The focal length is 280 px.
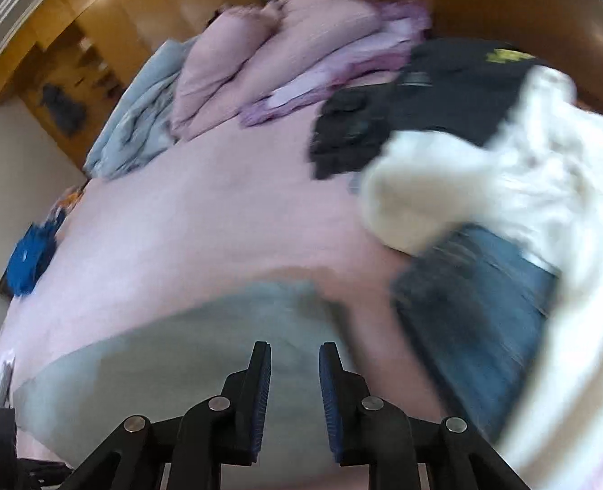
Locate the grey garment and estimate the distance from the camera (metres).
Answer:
(180, 366), 0.228 metres

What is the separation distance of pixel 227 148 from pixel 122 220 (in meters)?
0.290

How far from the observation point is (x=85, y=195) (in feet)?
3.413

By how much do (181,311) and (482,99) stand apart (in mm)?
359

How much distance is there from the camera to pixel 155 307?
0.986 feet

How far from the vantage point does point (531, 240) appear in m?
0.136

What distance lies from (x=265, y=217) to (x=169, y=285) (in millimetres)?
147

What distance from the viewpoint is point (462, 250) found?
16.0 cm

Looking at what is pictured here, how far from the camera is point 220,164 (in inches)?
18.84

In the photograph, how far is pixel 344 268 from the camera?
237 mm

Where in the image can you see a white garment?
(514, 181)

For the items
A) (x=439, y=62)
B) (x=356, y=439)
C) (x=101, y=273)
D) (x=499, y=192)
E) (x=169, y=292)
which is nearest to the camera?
(x=356, y=439)

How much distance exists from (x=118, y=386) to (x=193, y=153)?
516 mm

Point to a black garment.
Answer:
[438, 95]

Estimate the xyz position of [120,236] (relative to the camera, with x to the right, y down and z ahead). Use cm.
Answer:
(-36.9, -2.7, 48.3)

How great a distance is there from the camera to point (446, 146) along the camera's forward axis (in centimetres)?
19.8

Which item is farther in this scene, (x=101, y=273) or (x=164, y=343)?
(x=101, y=273)

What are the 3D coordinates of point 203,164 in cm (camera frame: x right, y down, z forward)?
(-19.2, -16.3, 51.3)

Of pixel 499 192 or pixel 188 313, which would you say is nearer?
pixel 499 192

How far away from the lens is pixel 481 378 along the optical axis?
4.80 inches
